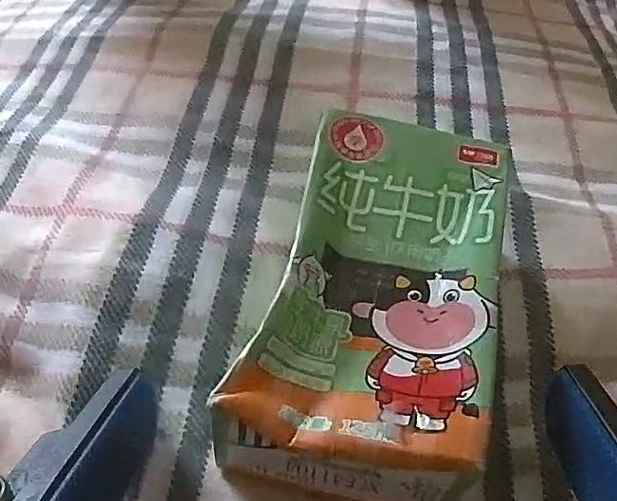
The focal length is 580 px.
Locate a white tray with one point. not in view
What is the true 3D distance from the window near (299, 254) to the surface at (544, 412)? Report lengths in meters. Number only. window not found
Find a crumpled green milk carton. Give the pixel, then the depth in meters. (386, 314), 0.109m
